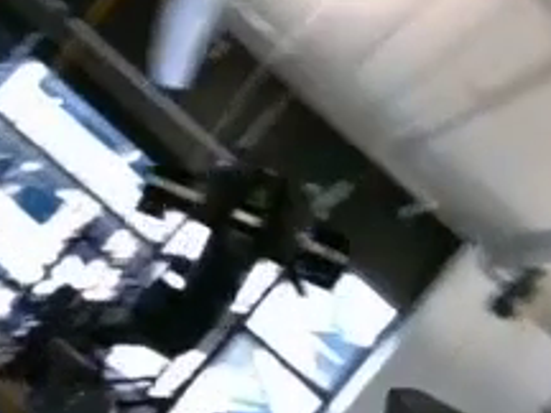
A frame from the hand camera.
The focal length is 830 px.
(1) Point (478, 373) closer than 8 m to the lens? Return a boolean.
Solution: True
(2) Point (409, 136) to point (447, 75), how far?
Solution: 0.63 m
(3) Along the camera's optical axis, how much farther is point (75, 29) than point (144, 340)?
Solution: 3.82 m
